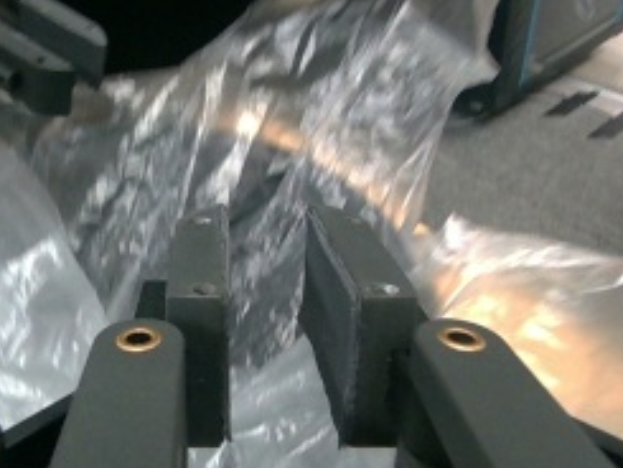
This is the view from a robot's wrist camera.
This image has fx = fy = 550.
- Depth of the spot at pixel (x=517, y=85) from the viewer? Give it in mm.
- approx. 1646 millimeters
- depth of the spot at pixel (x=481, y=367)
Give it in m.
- approx. 0.069 meters
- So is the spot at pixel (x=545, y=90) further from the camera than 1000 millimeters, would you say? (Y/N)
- Y
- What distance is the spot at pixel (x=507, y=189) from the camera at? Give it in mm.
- approx. 1506 millimeters
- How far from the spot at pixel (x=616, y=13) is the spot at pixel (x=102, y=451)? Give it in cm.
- approx. 208.4 centimeters
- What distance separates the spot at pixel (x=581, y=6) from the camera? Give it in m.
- approx. 1.665 meters
